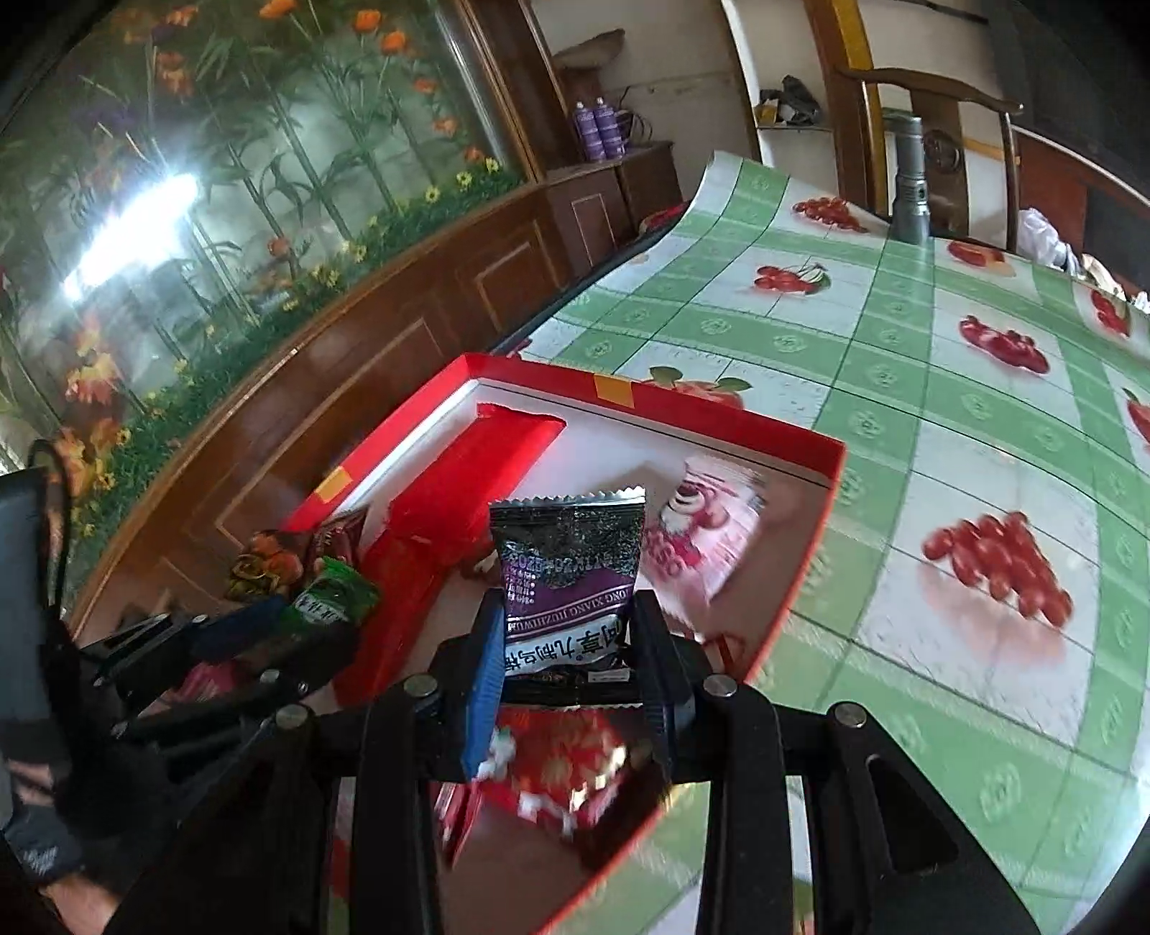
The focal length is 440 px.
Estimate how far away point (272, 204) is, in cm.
65.0
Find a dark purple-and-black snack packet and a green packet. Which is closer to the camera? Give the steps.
Dark purple-and-black snack packet: pixel (568, 553), depth ≈ 11.6 cm
Green packet: pixel (341, 595), depth ≈ 17.3 cm
Comparison: 11.6 < 17.3
Answer: dark purple-and-black snack packet
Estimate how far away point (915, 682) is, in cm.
11.5
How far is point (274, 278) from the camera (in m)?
0.715
